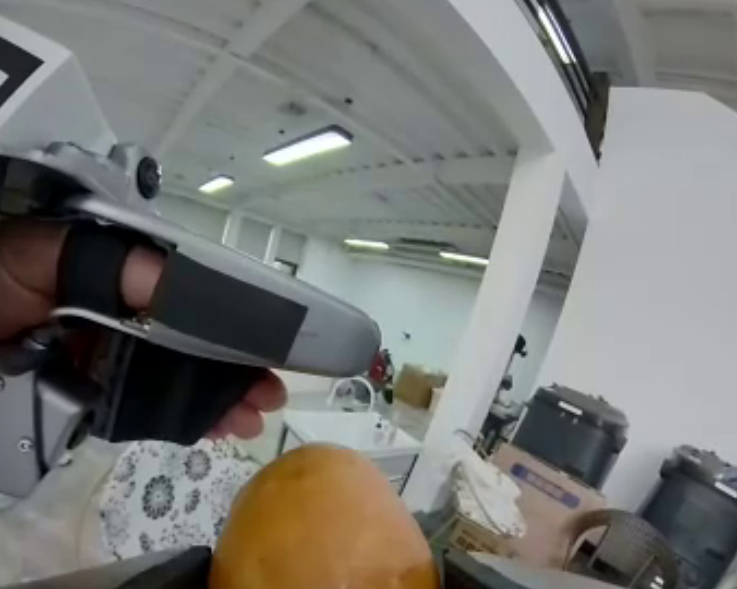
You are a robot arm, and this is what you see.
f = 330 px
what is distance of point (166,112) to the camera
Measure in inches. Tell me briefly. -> The camera is separated from point (166,112) by 113.0 inches.
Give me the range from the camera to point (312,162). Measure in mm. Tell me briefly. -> Point (312,162) has a depth from the camera of 3765 millimetres.
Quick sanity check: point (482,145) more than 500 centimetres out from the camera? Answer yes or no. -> No.
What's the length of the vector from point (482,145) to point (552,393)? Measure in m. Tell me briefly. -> Between point (482,145) and point (552,393), the distance is 1.840 metres.
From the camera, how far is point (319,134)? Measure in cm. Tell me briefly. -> In camera coordinates, point (319,134) has a depth of 237.8 centimetres.
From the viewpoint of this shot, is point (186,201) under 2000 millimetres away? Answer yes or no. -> No.
